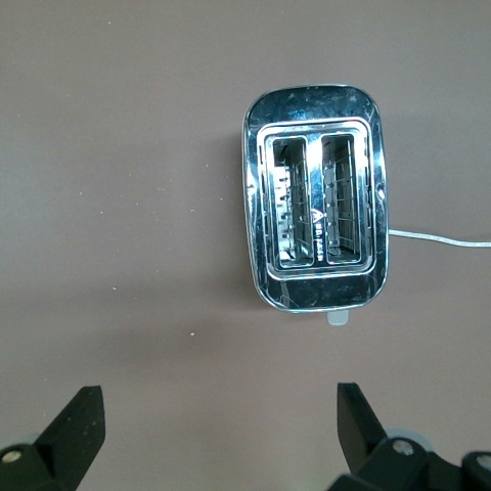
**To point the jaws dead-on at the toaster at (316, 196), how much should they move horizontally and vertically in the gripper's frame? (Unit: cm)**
Right: 8.9 cm, up: 8.3 cm.

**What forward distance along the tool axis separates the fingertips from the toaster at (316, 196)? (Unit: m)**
0.277 m.

